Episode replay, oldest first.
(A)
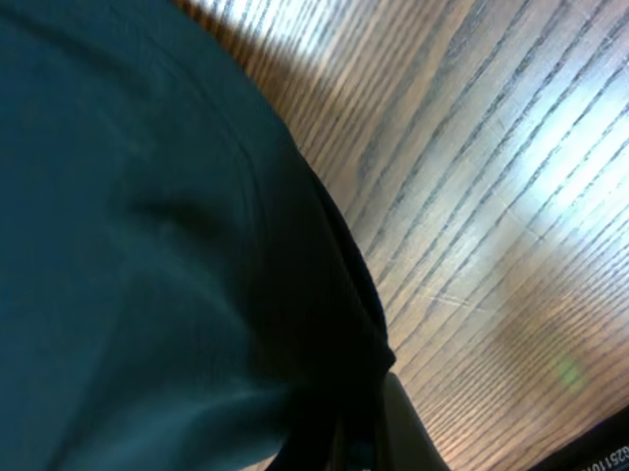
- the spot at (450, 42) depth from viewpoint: 0.143 metres
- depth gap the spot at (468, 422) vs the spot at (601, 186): 0.089 metres
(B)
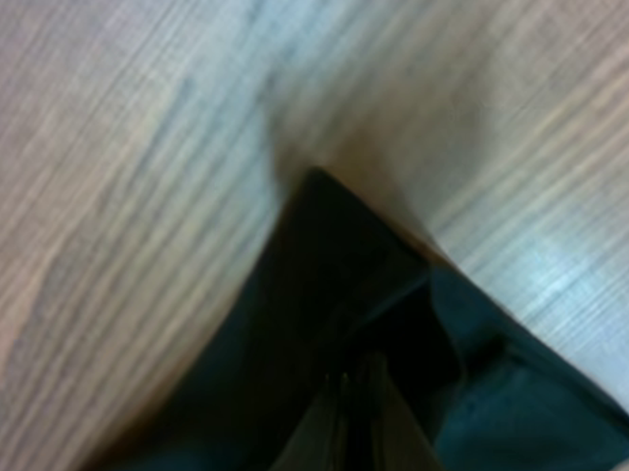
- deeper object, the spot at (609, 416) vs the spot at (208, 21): the spot at (609, 416)
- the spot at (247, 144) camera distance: 0.190 metres
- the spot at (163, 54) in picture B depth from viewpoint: 0.180 metres
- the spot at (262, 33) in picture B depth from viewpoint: 0.174 metres
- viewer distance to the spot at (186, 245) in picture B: 0.208 metres
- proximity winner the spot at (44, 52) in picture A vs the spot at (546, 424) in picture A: the spot at (44, 52) in picture A
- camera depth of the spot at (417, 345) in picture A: 0.221 metres
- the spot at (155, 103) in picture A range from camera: 0.164 metres
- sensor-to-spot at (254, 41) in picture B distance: 0.175 metres
